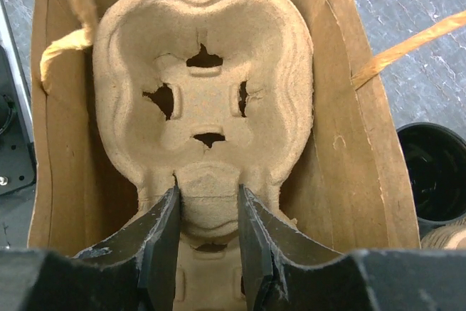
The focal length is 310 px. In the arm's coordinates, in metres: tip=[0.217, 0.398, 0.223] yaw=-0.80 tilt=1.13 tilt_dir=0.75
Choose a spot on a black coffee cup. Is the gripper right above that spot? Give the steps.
Black coffee cup: pixel (441, 159)
Spot straight below the gripper: (209, 194)
Error right in the picture ~ 0.222 m
Error up in the picture ~ 0.051 m
Picture right, in the arm's axes = (cos(yaw), sin(yaw)) = (cos(-0.80), sin(-0.80)) = (0.697, -0.717)
Picture up, in the arm's axes = (-sin(yaw), cos(yaw)) = (0.717, 0.697)
Move = error right * picture right + error up * picture up = 0.222 * (0.697, -0.717) + 0.051 * (0.717, 0.697) = (0.191, -0.124) m
New position = tip + move = (0.217, 0.398) + (0.191, -0.124) = (0.408, 0.274) m
Distance to move = sqrt(0.191**2 + (-0.124)**2) = 0.228 m
Lined up (within 0.02 m)? 0.228 >= 0.02, so no
